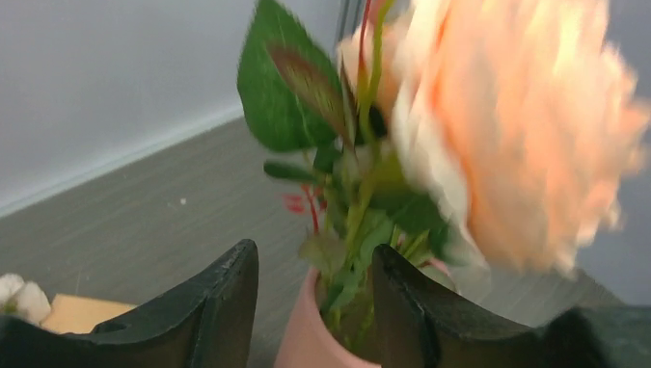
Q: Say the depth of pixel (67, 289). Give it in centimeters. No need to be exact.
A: 47 cm
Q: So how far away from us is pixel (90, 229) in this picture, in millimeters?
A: 524 mm
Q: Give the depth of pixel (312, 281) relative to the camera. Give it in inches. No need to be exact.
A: 9 in
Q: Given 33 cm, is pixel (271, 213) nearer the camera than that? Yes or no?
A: no
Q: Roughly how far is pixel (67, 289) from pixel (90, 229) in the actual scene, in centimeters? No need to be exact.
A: 8 cm
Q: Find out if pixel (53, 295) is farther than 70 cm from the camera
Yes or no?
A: no
